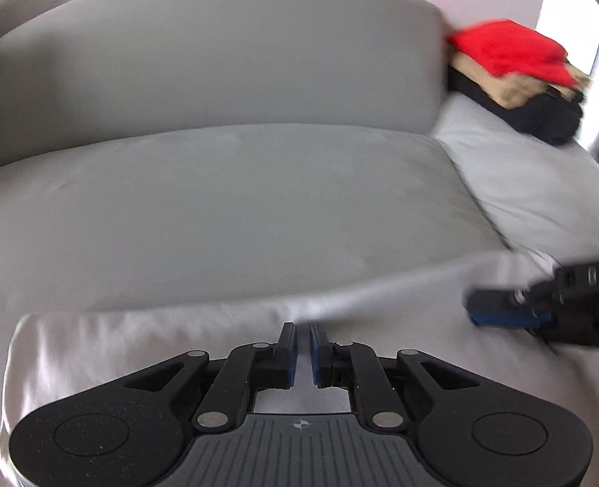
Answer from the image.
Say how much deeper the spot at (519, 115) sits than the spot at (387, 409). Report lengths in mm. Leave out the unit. 265
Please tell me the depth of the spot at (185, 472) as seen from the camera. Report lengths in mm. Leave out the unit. 40
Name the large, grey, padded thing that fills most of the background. A sofa
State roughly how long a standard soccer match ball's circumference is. About 70 cm
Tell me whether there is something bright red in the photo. Yes, there is something bright red in the photo.
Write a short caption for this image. Black gripper facing a grey sofa
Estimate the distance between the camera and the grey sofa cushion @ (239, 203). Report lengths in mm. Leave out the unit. 235
